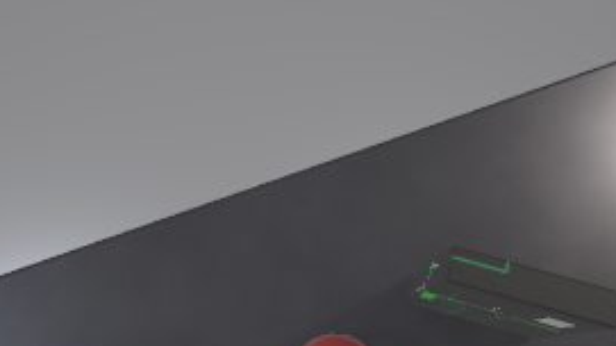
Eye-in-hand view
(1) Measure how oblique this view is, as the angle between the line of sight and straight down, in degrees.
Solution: 16
